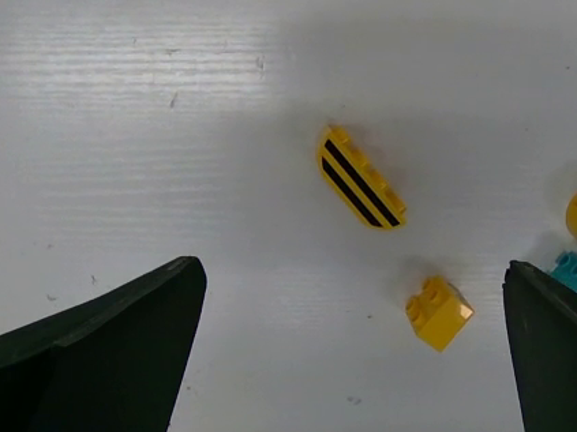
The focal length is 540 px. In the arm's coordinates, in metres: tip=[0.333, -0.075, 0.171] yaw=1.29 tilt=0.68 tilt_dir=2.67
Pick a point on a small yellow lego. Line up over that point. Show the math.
Small yellow lego: at (438, 312)
Going straight down, the gripper lands at: (314, 181)
Gap right in the picture ≈ 0.067 m
Gap up in the picture ≈ -0.071 m
Picture right, in the arm's axes = (cos(yaw), sin(yaw)) = (cos(1.29), sin(1.29)) = (0.277, 0.961)
Picture up, in the arm's axes = (-sin(yaw), cos(yaw)) = (-0.961, 0.277)
Move = gap right * picture right + gap up * picture up = 0.067 * (0.277, 0.961) + (-0.071) * (-0.961, 0.277) = (0.087, 0.045) m
Goal = tip + move = (0.333, -0.075) + (0.087, 0.045) = (0.420, -0.030) m
Distance to move = sqrt(0.087^2 + 0.045^2) = 0.098 m
Lined up already (within 0.02 m)? 0.098 >= 0.02, so no
